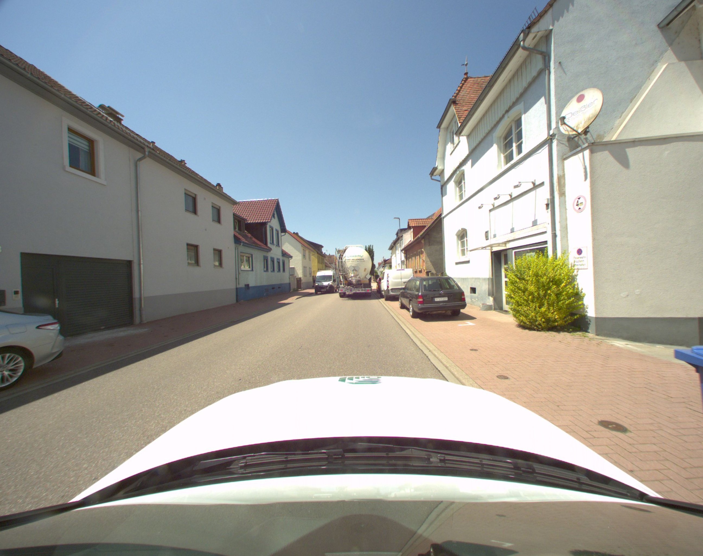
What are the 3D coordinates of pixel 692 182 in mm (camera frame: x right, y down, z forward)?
(7234, -2001, 5666)

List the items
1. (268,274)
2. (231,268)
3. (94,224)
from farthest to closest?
(268,274) → (231,268) → (94,224)

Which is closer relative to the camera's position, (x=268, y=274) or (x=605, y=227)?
(x=605, y=227)

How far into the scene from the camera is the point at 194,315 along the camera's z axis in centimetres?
1222

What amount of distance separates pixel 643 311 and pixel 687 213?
2292 millimetres

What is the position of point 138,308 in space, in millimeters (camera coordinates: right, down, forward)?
(-8408, 1208, 10142)

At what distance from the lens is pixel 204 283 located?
14.6 meters

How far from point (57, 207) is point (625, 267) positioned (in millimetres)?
14766

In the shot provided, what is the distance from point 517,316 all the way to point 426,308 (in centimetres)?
260

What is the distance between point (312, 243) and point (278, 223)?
32977 millimetres

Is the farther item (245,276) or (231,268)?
(245,276)

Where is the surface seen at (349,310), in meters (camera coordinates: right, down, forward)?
(-0.34, 1.59, 12.29)

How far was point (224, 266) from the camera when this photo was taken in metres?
16.8

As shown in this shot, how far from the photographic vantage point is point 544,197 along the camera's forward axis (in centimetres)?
708

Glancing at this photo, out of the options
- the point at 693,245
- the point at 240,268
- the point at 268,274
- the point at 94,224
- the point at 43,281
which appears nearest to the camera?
the point at 693,245

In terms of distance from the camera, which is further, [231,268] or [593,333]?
[231,268]

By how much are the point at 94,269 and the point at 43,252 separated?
4.90 ft

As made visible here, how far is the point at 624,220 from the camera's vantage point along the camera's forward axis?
587 centimetres

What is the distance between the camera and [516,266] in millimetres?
6831

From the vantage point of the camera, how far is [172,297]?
12.0 metres

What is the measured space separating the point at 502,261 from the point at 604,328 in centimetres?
447

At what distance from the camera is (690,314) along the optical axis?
18.8 feet

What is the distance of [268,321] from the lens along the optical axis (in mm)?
10064
